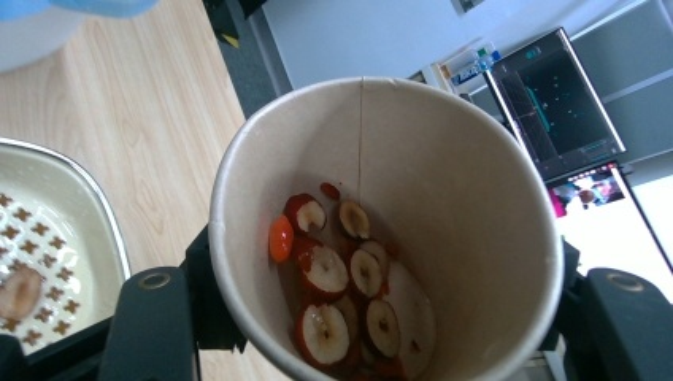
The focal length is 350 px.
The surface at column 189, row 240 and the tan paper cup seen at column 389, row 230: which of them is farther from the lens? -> surface at column 189, row 240
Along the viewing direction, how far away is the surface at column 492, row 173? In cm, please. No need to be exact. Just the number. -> 9
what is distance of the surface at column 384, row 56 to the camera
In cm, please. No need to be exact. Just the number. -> 146
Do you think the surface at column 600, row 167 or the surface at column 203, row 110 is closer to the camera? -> surface at column 203, row 110
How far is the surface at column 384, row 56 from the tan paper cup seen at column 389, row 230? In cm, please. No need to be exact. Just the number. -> 145
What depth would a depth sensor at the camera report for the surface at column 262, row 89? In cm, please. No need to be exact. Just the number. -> 164
